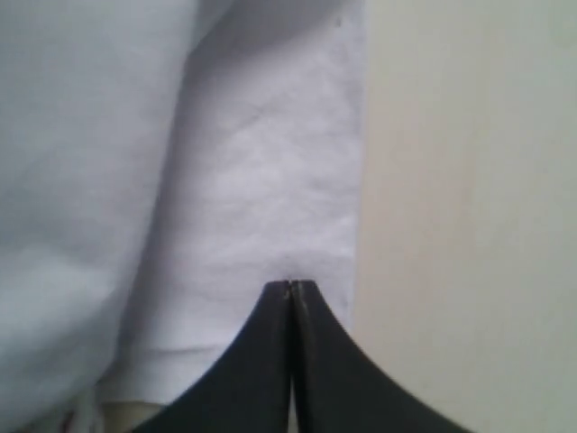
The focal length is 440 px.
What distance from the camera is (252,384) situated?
71mm

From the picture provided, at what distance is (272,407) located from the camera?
0.064 meters

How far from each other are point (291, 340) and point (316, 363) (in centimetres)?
1.9

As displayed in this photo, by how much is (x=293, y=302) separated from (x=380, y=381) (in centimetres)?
3.3

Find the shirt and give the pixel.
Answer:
(262, 180)

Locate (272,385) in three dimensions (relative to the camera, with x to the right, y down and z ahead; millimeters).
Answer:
(-2, 30, 71)

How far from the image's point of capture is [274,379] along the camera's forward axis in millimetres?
73

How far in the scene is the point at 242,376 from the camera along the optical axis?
0.073m

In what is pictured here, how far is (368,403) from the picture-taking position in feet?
0.213

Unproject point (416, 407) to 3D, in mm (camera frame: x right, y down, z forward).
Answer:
(19, 30, 64)

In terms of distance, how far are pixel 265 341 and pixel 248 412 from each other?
2.3 cm

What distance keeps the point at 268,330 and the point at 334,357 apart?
0.016 m

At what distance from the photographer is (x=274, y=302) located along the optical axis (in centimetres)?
10.1

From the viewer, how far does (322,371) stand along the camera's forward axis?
2.95 inches

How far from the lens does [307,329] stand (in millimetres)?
90
